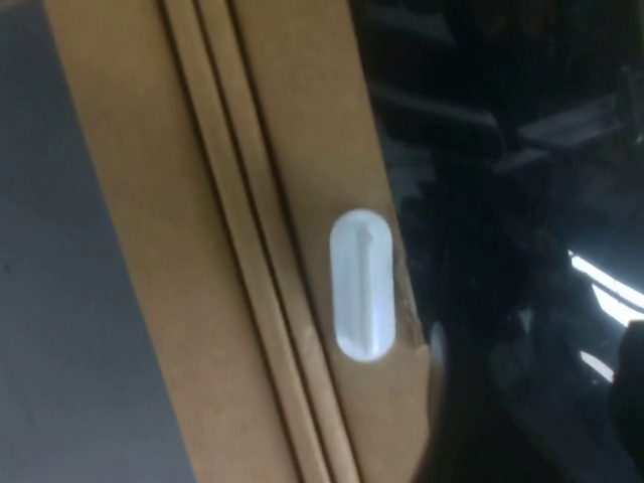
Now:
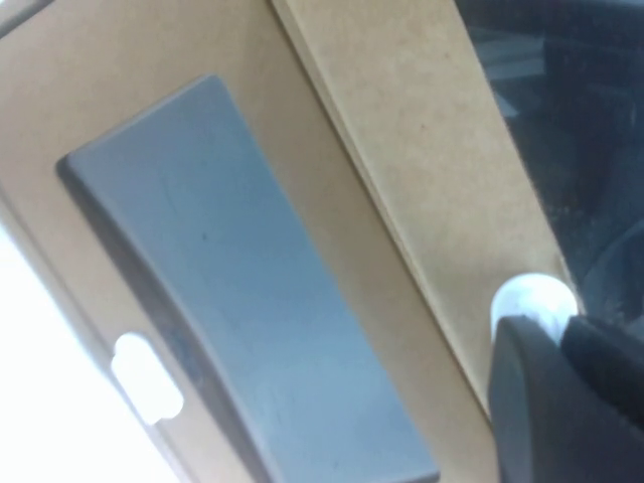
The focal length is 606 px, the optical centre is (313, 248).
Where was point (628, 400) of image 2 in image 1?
on the gripper
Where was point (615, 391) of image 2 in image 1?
on the gripper
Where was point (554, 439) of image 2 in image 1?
on the gripper
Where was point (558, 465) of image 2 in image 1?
on the gripper
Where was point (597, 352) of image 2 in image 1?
on the gripper
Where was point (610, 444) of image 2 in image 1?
on the gripper
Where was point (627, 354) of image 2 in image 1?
on the gripper
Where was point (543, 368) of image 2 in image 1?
on the gripper
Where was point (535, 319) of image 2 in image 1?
moved
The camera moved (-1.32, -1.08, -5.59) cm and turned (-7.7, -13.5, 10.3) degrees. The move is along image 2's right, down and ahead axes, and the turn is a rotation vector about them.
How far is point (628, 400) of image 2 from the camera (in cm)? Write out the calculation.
Match in image 1: it moves with the camera, so can't triangulate
Depth ≈ 8.5 cm
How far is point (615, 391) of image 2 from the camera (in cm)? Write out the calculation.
Match in image 1: it moves with the camera, so can't triangulate
Depth ≈ 8.8 cm
